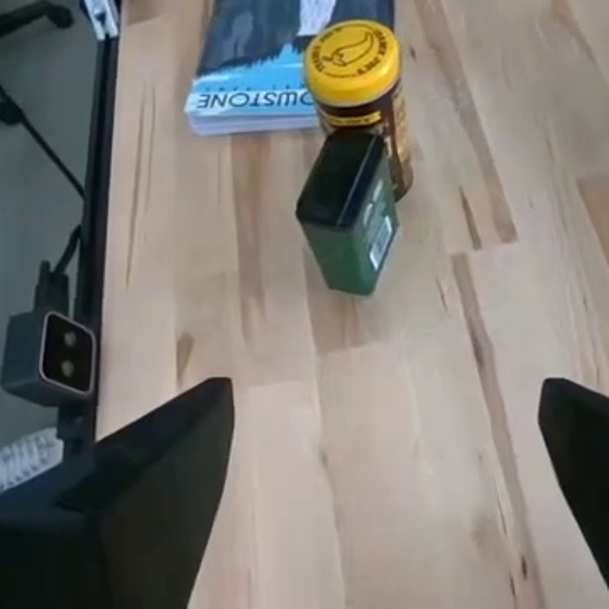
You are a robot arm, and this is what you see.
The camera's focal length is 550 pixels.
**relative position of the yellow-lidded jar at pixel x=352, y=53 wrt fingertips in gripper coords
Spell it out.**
left zero centimetres, up eight centimetres and forward twenty centimetres

